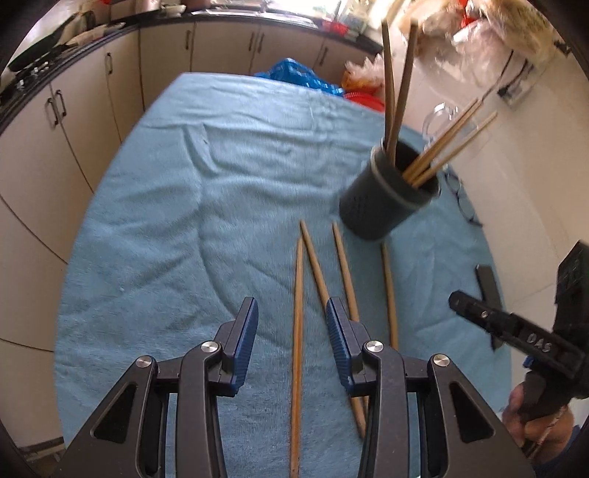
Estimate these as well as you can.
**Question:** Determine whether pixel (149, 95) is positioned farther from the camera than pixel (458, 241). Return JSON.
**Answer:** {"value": true}

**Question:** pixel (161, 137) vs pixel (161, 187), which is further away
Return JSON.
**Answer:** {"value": "pixel (161, 137)"}

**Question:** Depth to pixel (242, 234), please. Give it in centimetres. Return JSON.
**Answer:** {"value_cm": 21.7}

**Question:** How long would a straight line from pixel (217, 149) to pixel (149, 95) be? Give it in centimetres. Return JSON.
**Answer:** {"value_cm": 142.8}

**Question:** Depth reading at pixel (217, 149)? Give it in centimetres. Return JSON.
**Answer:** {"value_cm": 26.1}

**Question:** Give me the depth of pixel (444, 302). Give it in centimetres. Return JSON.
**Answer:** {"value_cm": 25.6}

